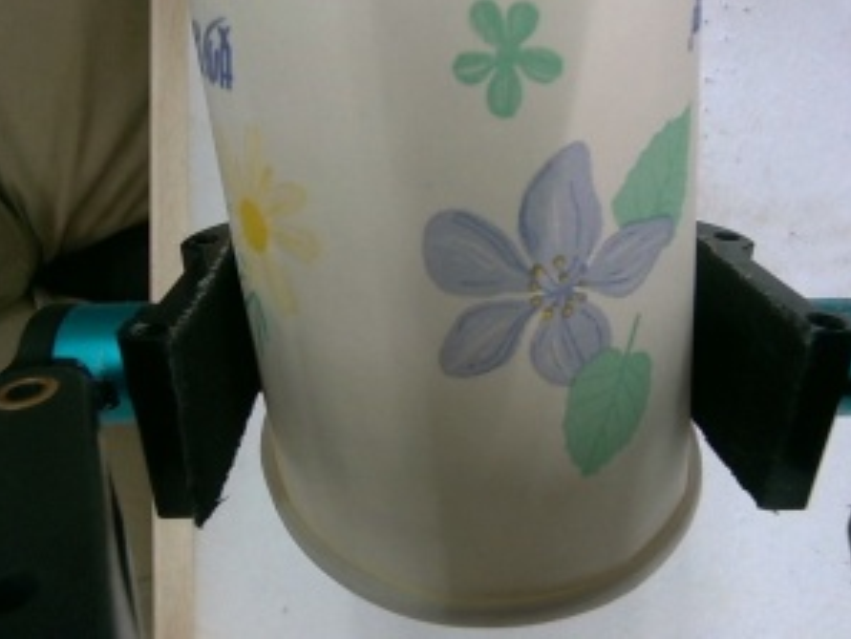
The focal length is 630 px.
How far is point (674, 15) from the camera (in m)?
0.068
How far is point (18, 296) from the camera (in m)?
0.349
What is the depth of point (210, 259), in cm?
9.4
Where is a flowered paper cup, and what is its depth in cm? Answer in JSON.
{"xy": [454, 90], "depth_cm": 6.3}
